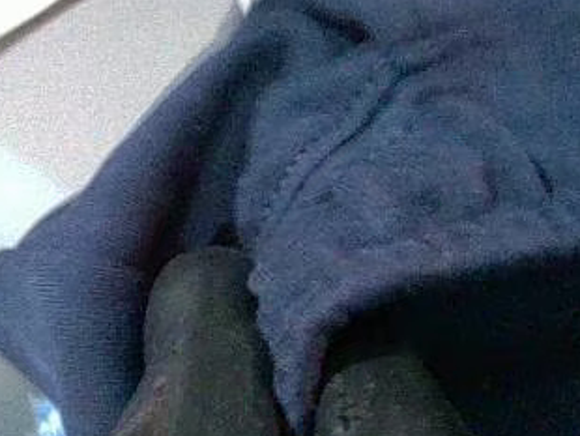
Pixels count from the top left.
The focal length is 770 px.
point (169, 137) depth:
97 mm
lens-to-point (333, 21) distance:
107 mm
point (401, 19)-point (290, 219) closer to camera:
point (290, 219)
